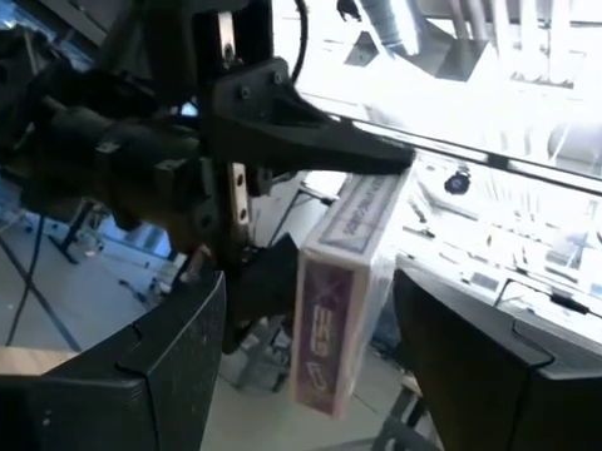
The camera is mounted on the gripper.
**Question:** Between the spot at pixel <543, 25> and the spot at pixel <508, 249>, what's closest to the camera?
**Answer:** The spot at pixel <543, 25>.

**Question:** How far away from the viewer does the spot at pixel <222, 434> sit? Use m. Roughly is fine.
**Answer:** 2.6 m.

**Question:** Out of the spot at pixel <488, 67> and the spot at pixel <99, 371>, which one is the farther away?
**Answer:** The spot at pixel <488, 67>.

